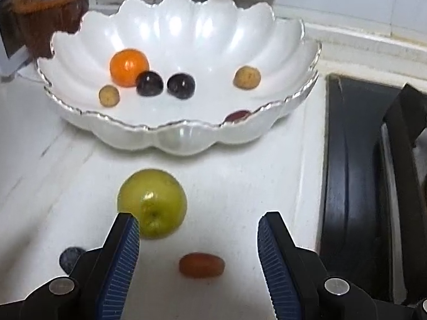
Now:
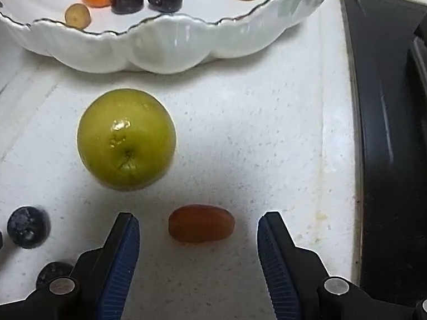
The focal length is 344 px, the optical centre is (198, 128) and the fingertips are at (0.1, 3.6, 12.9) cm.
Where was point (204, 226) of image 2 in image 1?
[203, 267]
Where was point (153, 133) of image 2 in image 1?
[172, 202]
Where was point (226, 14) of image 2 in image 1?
[230, 107]
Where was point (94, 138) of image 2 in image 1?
[132, 205]
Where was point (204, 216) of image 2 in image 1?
[203, 260]
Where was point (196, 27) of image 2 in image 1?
[206, 128]
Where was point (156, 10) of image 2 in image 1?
[173, 96]
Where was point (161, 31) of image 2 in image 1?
[181, 130]
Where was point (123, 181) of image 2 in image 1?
[148, 234]
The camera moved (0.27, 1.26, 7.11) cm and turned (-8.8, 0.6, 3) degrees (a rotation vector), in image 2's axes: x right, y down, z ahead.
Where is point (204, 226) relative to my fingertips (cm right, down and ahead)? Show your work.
In image 1: (203, 267)
Lens distortion: too large to triangulate
Estimated depth ≈ 14.7 cm
Right of the camera = (x − centre x) × depth ÷ focal length = (204 − 198) × 14.7 ÷ 344 = 0.3 cm
Down from the camera = (y − centre y) × depth ÷ focal length = (226 − 128) × 14.7 ÷ 344 = 4.2 cm
From the fingertips = (right, down, depth) − fingertips = (0.3, 4.2, 14.7) − (0.1, 3.6, 12.9) = (0.2, 0.6, 1.8) cm
Would closing now pinch that exact spot? no
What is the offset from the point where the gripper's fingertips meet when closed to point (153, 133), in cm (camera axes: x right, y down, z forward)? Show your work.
In image 1: (172, 202)
Lens distortion: small
With the camera's turn undone = (172, 202) rotated by (8.8, -0.6, -3) degrees = (171, 149)
Parallax in x = 171 − 153 = 18 px
Pixels from centre = 171 − 198 = -27 px
Depth = (focal length × move right − pixels from centre × move ahead) ÷ parallax = (344 × 0.27 − (-27) × 7.11) ÷ 18 = (92.88 − (-191.97)) ÷ 18 = 284.85 ÷ 18 = 15.8 cm
Right of the camera = (x − centre x) × depth ÷ focal length = (153 − 198) × 15.8 ÷ 344 = -2.1 cm
Down from the camera = (y − centre y) × depth ÷ focal length = (133 − 128) × 15.8 ÷ 344 = 0.2 cm
From the fingertips = (right, down, depth) − fingertips = (-2.1, 0.2, 15.8) − (0.1, 3.6, 12.9) = (-2.2, -3.4, 2.9) cm
Would closing now pinch that exact spot? no
